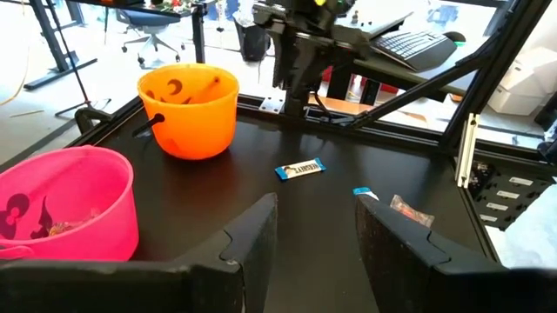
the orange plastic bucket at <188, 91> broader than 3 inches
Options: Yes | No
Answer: Yes
